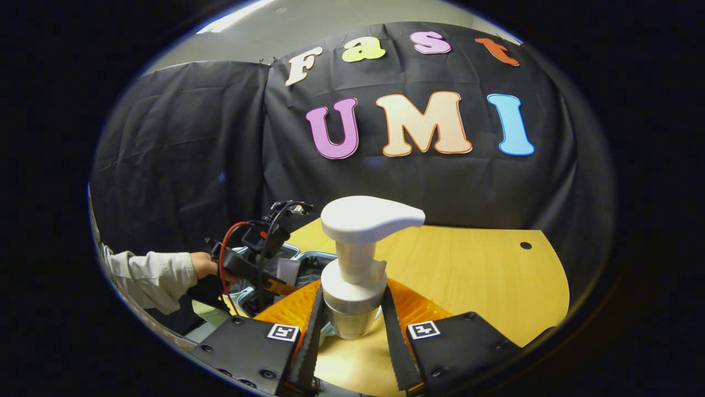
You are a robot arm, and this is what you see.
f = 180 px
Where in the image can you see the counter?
(473, 275)
